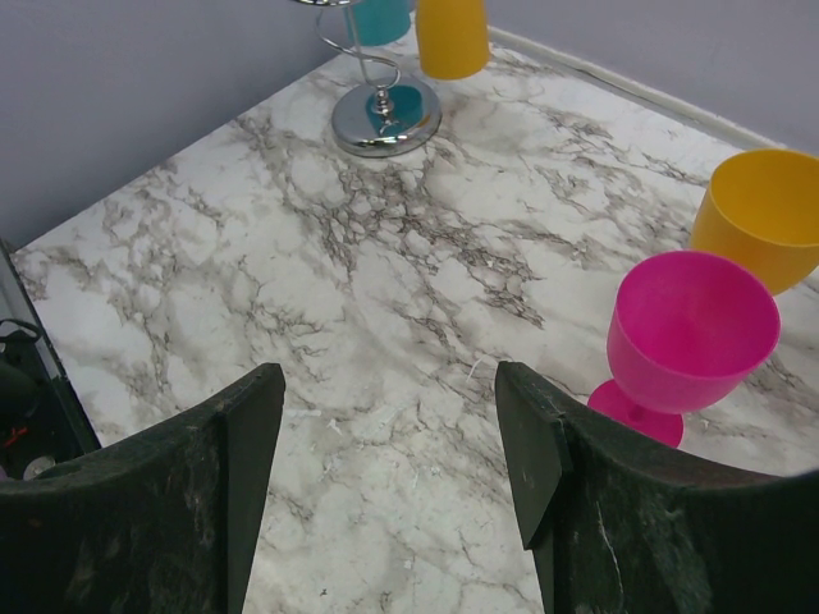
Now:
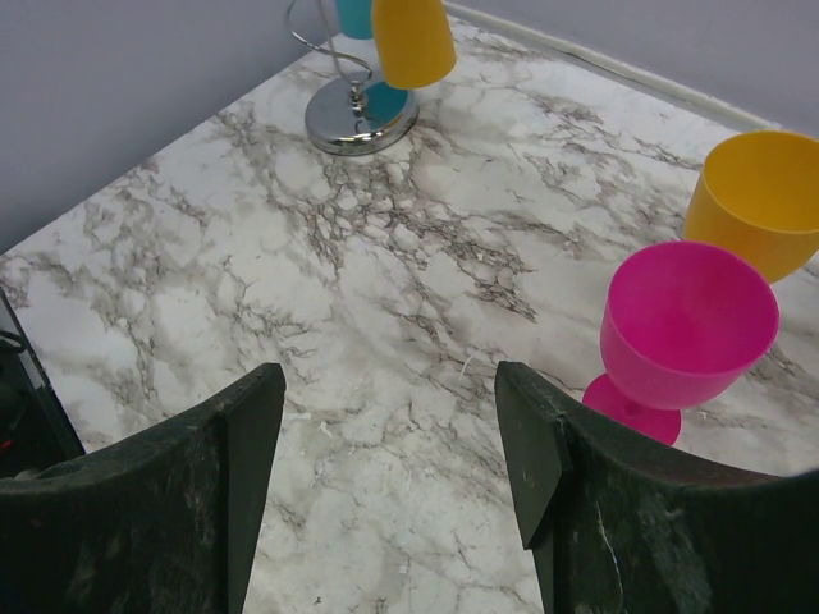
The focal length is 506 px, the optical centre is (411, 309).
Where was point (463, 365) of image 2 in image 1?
[471, 368]
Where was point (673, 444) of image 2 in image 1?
[675, 447]
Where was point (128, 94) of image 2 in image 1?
[151, 96]
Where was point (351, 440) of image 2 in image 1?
[359, 438]
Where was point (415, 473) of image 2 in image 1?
[421, 472]
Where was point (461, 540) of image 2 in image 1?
[465, 537]
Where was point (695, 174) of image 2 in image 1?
[701, 190]
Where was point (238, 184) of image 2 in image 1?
[255, 187]
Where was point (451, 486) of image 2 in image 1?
[456, 485]
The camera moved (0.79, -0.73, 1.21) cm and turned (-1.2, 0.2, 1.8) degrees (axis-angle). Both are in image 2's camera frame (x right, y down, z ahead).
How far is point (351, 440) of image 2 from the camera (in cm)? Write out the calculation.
Match in image 1: (359, 438)
Lens distortion: small
Without the rotation = (359, 438) rotated by (1.2, -0.2, -1.8) degrees = (361, 428)
Shift in y = 428 − 440 = -12 px
Pixels from centre = 428 − 309 = 119 px
Depth = (focal length × move down − pixels from centre × move ahead) ÷ shift = (506 × (-0.73) − 119 × 1.21) ÷ (-12) = (-369.38 − 143.99) ÷ (-12) = -513.37 ÷ (-12) = 42.8 cm
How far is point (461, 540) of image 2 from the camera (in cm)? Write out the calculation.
Match in image 1: (465, 537)
Lens distortion: small
Without the rotation = (465, 537) rotated by (1.2, -0.2, -1.8) degrees = (470, 523)
Shift in y = 523 − 540 = -17 px
Pixels from centre = 523 − 309 = 214 px
Depth = (focal length × move down − pixels from centre × move ahead) ÷ shift = (506 × (-0.73) − 214 × 1.21) ÷ (-17) = (-369.38 − 258.94) ÷ (-17) = -628.32 ÷ (-17) = 37.0 cm
